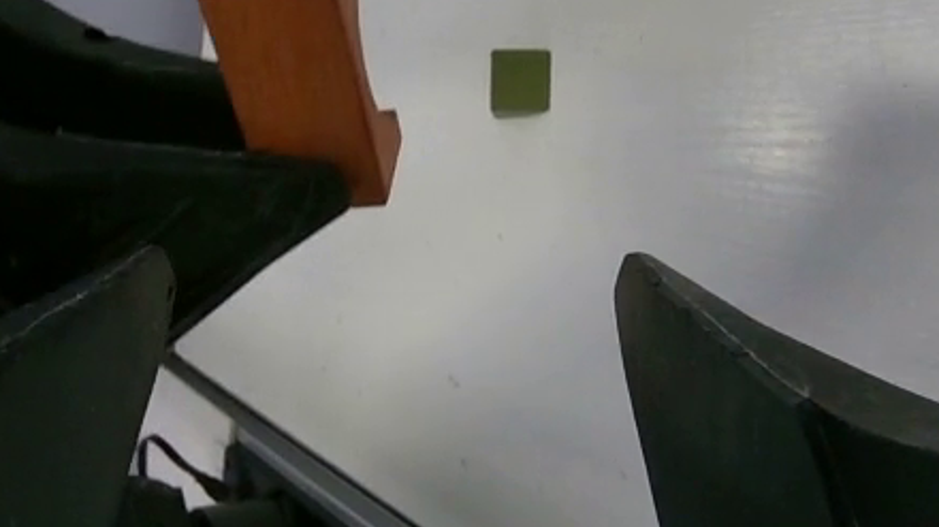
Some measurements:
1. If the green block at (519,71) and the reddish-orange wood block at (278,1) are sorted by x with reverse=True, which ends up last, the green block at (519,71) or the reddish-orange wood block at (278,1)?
The reddish-orange wood block.
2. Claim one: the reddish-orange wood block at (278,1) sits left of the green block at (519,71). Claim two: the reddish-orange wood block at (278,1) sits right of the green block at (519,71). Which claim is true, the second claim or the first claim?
The first claim.
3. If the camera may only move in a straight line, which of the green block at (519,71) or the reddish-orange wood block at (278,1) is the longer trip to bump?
The green block.
